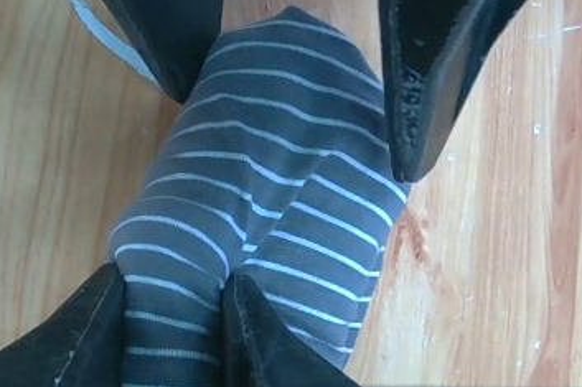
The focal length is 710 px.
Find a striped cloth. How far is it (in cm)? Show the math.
Pixel: (271, 198)
Opposite edges: (122, 216), (354, 342)
Size in pixels = √((354 - 122)² + (342 - 216)²) = 264 px
Actual size ≈ 5.7 cm
Distance = focal length · actual size / size in pixels = 710 · 5.7 / 264 = 15.3 cm
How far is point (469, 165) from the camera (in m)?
0.214
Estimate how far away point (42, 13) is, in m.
0.165
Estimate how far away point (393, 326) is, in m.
0.203
